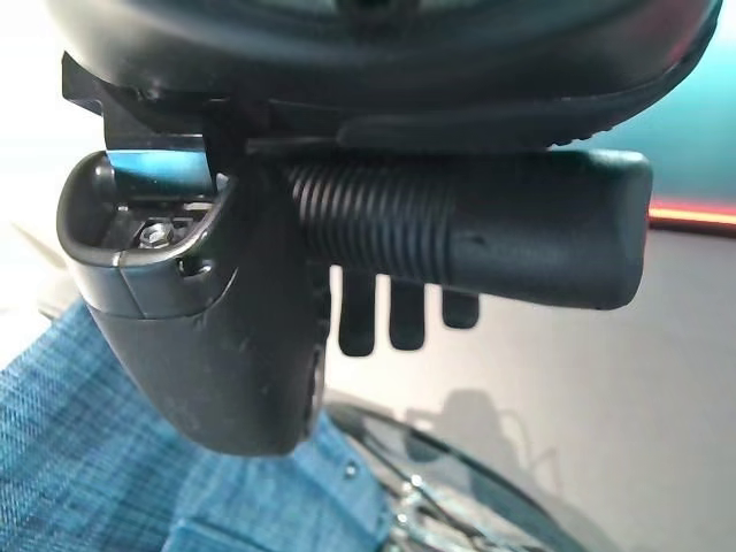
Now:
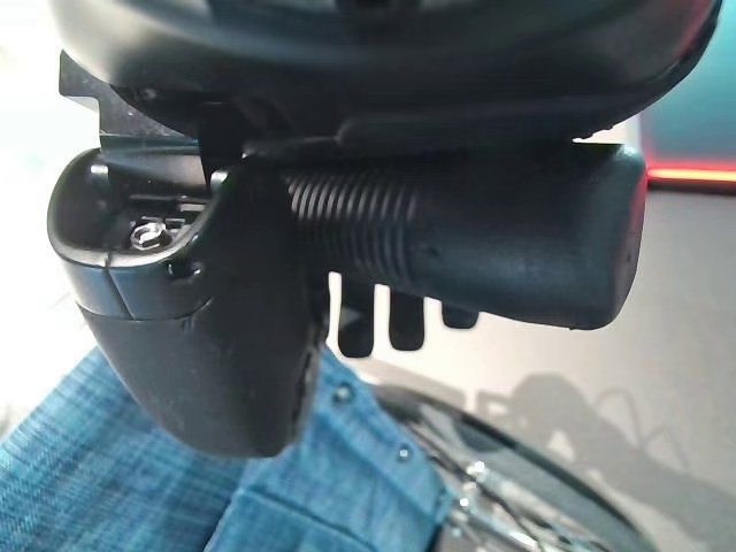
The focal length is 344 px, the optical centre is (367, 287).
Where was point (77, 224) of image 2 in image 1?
moved
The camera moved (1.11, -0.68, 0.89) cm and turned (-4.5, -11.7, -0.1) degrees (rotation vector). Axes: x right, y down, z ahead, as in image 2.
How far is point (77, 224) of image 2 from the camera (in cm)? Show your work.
Match in image 1: it moved, so can't triangulate
Depth: about 6.2 cm
